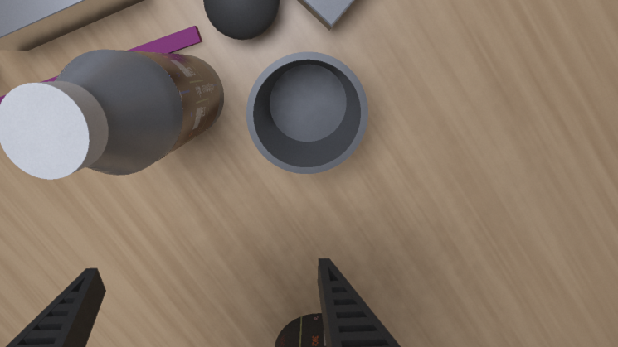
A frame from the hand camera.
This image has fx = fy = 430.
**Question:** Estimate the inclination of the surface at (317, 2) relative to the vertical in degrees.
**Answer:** 90°

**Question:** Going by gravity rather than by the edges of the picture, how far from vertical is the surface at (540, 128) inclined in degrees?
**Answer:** 90°

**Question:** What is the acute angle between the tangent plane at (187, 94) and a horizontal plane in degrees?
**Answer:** 90°

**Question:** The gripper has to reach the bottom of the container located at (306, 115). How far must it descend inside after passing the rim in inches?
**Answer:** 2.4 in

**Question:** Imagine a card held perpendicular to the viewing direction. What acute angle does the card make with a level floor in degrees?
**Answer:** 14°

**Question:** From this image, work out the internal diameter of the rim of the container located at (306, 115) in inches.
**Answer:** 2.1 in

